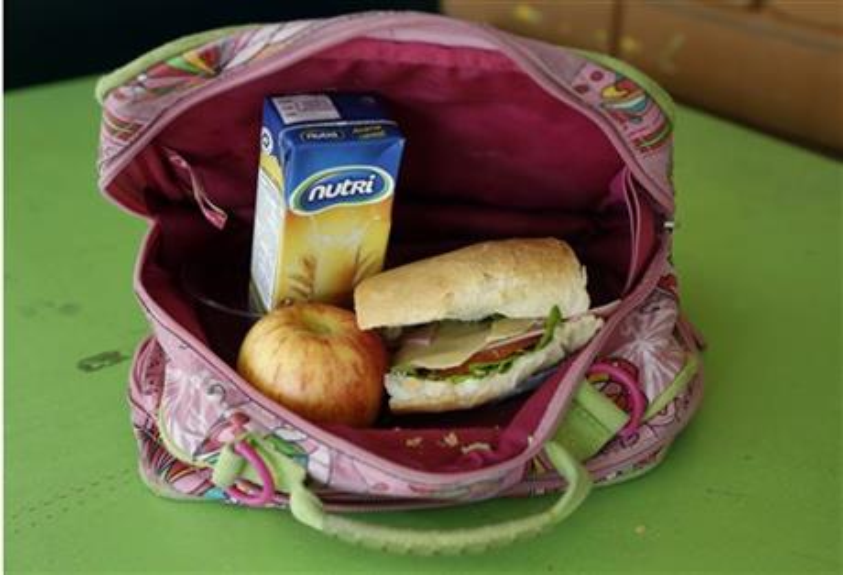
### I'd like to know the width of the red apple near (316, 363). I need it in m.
0.073 metres

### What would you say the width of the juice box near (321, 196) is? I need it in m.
0.070 metres

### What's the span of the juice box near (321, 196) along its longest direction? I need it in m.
0.107 metres

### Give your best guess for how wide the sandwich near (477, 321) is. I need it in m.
0.105 metres

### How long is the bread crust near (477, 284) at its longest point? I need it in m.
0.118 metres

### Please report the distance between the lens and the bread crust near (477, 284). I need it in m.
0.814 metres

